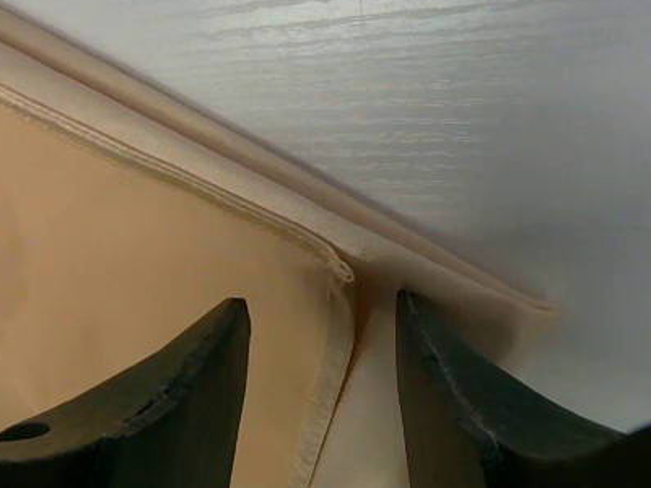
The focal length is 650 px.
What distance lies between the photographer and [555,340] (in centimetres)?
14.4

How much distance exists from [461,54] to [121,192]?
102mm

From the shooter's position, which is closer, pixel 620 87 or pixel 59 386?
pixel 620 87

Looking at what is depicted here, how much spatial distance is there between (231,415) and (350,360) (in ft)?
0.153

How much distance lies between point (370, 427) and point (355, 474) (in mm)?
17

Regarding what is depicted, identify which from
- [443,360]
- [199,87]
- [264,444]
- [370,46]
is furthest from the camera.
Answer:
[264,444]

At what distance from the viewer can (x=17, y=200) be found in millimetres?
199

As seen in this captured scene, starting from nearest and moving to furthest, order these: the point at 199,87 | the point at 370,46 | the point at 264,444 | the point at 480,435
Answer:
the point at 480,435 → the point at 370,46 → the point at 199,87 → the point at 264,444

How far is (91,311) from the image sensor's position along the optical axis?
205mm

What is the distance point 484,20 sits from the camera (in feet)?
0.414

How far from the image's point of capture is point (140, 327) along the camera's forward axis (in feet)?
0.650

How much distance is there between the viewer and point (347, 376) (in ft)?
0.549

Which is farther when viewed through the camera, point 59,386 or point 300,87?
point 59,386

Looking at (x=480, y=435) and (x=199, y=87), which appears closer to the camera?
(x=480, y=435)

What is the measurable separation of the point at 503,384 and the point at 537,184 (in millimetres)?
56

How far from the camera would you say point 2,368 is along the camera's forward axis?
0.237 m

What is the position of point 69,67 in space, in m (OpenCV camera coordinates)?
(-0.069, -0.048, 0.173)

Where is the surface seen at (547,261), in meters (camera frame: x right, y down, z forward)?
(0.048, 0.004, 0.138)

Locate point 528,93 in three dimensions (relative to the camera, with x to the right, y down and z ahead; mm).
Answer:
(41, -30, 128)

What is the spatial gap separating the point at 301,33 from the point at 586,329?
0.091 meters

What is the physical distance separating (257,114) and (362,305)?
5.3 centimetres

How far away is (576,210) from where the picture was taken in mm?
132

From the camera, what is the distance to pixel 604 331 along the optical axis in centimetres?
13.8
